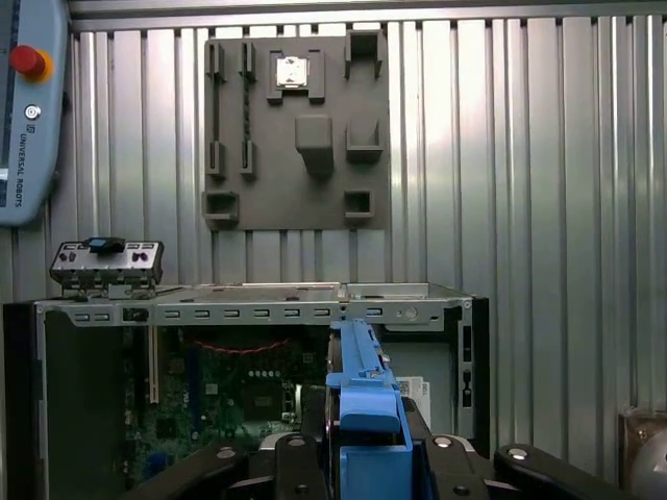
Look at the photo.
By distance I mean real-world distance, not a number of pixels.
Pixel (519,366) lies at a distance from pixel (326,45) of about 42.6 cm.
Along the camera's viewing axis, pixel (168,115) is 47.7 cm out.
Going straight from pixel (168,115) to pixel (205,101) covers 5.3 cm.
